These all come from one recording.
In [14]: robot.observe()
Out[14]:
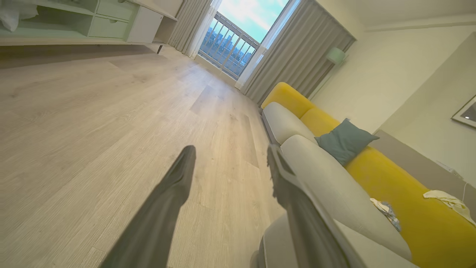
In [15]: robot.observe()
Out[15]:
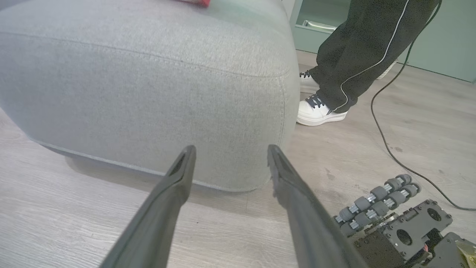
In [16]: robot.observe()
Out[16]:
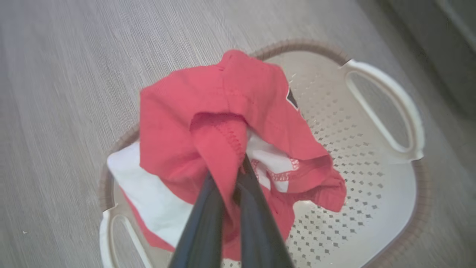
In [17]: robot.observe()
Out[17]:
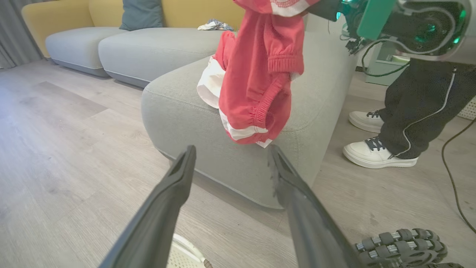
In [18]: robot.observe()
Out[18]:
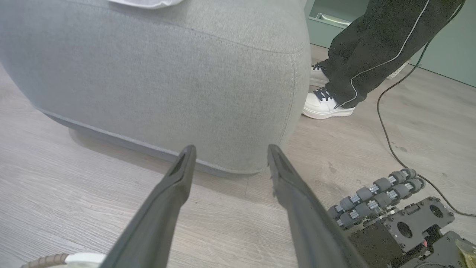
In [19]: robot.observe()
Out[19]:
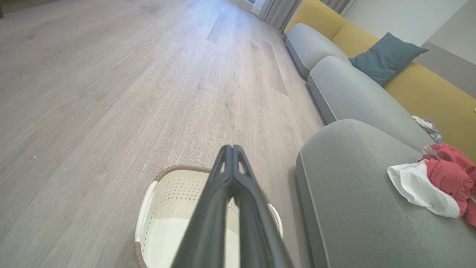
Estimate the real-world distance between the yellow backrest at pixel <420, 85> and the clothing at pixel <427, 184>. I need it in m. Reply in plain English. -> Straight-line distance, the yellow backrest at pixel <420, 85> to the clothing at pixel <427, 184>: 1.41 m.
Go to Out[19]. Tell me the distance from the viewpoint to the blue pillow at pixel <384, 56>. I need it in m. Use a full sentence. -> The blue pillow at pixel <384, 56> has a depth from the camera of 1.56 m.
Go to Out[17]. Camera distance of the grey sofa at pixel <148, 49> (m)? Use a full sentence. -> By my estimate, the grey sofa at pixel <148, 49> is 1.09 m from the camera.
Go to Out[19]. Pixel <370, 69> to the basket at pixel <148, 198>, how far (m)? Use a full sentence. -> distance from pixel <370, 69> to the basket at pixel <148, 198> is roughly 1.99 m
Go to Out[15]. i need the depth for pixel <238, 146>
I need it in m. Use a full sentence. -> The distance from the camera to pixel <238, 146> comes out to 0.26 m.
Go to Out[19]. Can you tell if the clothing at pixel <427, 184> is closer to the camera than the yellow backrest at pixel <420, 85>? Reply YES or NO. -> YES.
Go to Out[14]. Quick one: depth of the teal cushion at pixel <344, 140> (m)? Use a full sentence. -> By my estimate, the teal cushion at pixel <344, 140> is 1.83 m from the camera.
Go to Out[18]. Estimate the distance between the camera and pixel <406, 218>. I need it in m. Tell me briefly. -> The camera sees pixel <406, 218> at a depth of 0.28 m.
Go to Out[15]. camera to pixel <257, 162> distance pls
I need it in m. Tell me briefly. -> Pixel <257, 162> is at a depth of 0.29 m.
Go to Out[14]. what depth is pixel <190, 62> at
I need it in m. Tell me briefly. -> The depth at pixel <190, 62> is 3.14 m.
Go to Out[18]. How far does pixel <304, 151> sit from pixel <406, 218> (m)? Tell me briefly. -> The 3D distance between pixel <406, 218> and pixel <304, 151> comes to 0.32 m.
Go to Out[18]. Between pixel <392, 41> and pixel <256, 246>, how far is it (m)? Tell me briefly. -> As the crow flies, pixel <256, 246> to pixel <392, 41> is 0.64 m.
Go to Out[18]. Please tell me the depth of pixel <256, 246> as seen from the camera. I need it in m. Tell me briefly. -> Pixel <256, 246> has a depth from the camera of 0.36 m.
